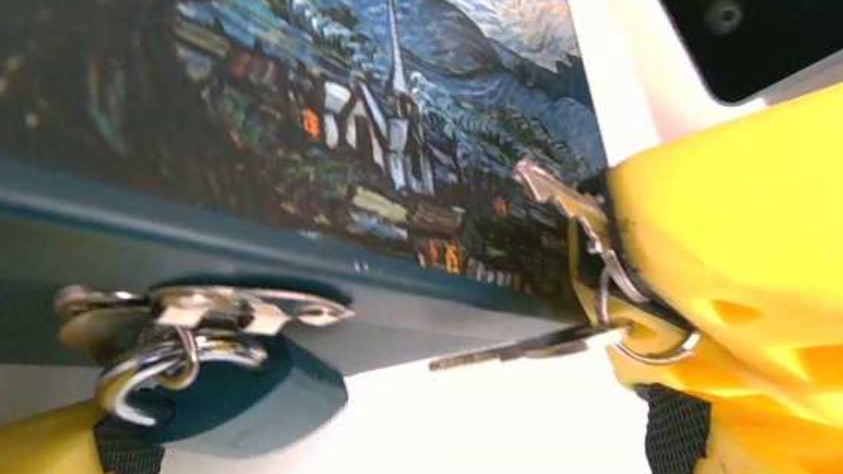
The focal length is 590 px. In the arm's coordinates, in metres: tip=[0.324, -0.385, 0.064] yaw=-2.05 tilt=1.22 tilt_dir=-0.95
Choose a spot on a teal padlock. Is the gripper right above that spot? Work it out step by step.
Teal padlock: pixel (234, 399)
Going straight down, the gripper lands at: (228, 450)
Gap right in the image ≈ -0.031 m
Gap up in the image ≈ -0.001 m
Image right, in the arm's axes = (cos(yaw), sin(yaw)) = (cos(-2.05), sin(-2.05)) = (-0.461, -0.887)
Image up, in the arm's axes = (-sin(yaw), cos(yaw)) = (0.887, -0.461)
Move = gap right × image right + gap up × image up = -0.031 × (-0.461, -0.887) + (-0.001) × (0.887, -0.461) = (0.013, 0.028) m
Goal = tip + move = (0.324, -0.385) + (0.013, 0.028) = (0.337, -0.357) m
Distance to move = √(0.013² + 0.028²) = 0.031 m
Lined up (within 0.02 m)? 0.031 ≥ 0.02, so no
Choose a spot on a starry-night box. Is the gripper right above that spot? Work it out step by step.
Starry-night box: pixel (288, 36)
Going straight down, the gripper lands at: (228, 450)
Gap right in the image ≈ -0.051 m (measured parallel to the ground, though from here the point appears right of the landing spot)
Gap up in the image ≈ 0.026 m
Image right, in the arm's axes = (cos(yaw), sin(yaw)) = (cos(-2.05), sin(-2.05)) = (-0.461, -0.887)
Image up, in the arm's axes = (-sin(yaw), cos(yaw)) = (0.887, -0.461)
Move = gap right × image right + gap up × image up = -0.051 × (-0.461, -0.887) + 0.026 × (0.887, -0.461) = (0.047, 0.033) m
Goal = tip + move = (0.324, -0.385) + (0.047, 0.033) = (0.371, -0.352) m
Distance to move = √(0.047² + 0.033²) = 0.057 m
Lined up (within 0.02 m)? 0.057 ≥ 0.02, so no
